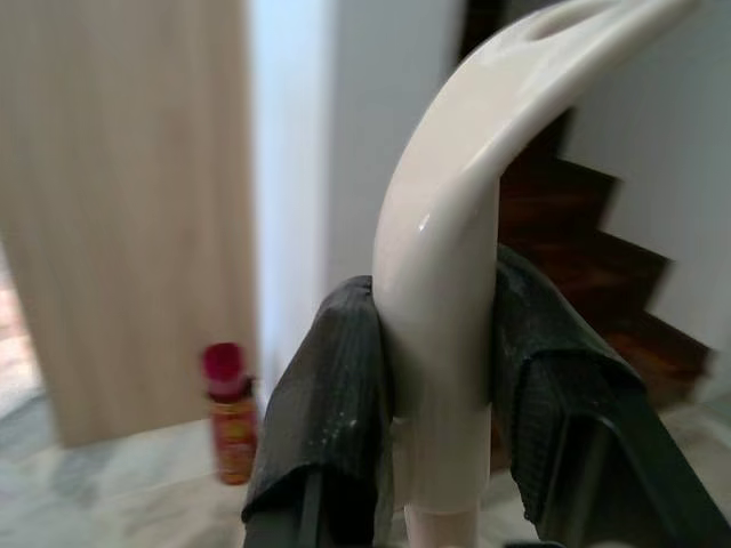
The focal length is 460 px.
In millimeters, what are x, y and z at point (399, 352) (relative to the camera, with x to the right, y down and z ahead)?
(5, 13, 75)

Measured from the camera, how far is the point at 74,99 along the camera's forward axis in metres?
0.775

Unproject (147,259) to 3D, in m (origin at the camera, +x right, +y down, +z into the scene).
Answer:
(-0.419, -0.017, 0.889)

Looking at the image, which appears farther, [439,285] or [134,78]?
[134,78]

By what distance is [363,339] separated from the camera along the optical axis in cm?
6.6

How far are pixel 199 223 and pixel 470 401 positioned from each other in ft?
2.920

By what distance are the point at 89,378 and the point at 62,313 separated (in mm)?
160

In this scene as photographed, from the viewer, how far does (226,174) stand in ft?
2.872

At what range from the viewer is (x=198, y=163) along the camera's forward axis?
0.851 m

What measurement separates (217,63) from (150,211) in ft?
0.964

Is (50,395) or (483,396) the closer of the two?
(483,396)

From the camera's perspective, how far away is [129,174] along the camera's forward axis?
2.704 feet

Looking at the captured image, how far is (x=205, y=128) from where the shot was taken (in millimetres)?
834

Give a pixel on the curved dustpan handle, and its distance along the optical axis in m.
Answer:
[457, 228], 0.063 m

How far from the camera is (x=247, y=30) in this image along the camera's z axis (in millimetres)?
788

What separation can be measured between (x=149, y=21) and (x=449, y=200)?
89.5 centimetres

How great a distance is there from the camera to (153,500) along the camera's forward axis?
90.0 centimetres

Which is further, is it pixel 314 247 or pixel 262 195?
pixel 262 195
